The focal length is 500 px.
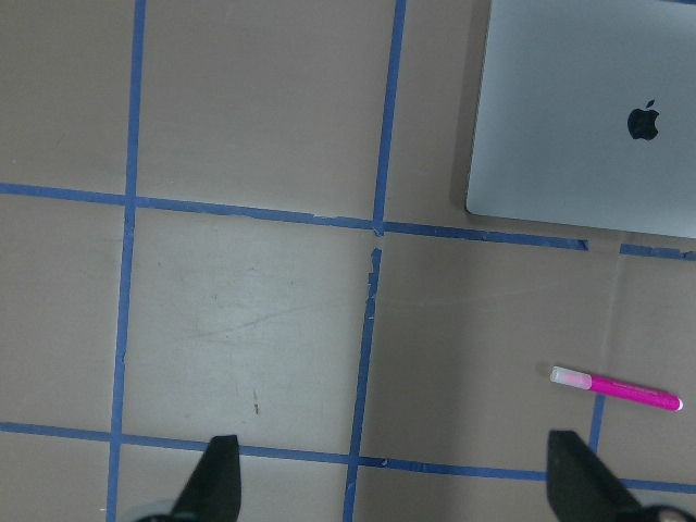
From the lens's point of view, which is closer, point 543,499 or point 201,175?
point 201,175

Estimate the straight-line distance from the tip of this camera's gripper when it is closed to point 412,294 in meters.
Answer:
0.34

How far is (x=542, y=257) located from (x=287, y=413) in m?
0.30

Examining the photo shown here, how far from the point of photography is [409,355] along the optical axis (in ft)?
1.65

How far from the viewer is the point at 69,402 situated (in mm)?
508

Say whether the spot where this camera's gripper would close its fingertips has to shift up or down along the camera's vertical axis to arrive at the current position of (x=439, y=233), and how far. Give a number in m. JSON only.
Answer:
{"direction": "up", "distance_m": 0.087}

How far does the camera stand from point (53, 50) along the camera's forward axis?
18.64 inches

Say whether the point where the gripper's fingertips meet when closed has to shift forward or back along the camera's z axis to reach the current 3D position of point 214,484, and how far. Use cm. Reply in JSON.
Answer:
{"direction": "back", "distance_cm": 4.0}

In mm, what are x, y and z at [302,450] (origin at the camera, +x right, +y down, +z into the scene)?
(-49, 191, 513)

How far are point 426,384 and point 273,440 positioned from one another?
16.6 cm

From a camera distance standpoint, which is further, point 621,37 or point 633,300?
point 633,300

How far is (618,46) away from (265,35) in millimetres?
327

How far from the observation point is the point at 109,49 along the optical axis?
47.4cm

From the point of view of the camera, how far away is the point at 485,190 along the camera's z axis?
18.85 inches

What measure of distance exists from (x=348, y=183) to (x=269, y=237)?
0.09 meters

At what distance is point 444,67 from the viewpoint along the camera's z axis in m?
0.48

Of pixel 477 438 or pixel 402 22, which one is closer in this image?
pixel 402 22

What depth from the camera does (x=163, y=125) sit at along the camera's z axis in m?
0.48

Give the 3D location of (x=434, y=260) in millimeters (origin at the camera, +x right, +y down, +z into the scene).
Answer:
(82, -3, 494)

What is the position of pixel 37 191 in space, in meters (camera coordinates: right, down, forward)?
(-0.303, -0.069, 0.487)

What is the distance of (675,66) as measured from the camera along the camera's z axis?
0.47m

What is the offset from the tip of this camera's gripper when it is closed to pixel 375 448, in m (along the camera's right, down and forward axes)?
(0.013, 0.131, 0.353)

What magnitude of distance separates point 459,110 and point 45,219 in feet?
1.36

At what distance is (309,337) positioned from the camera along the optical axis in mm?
502

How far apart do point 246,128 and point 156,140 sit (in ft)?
0.29
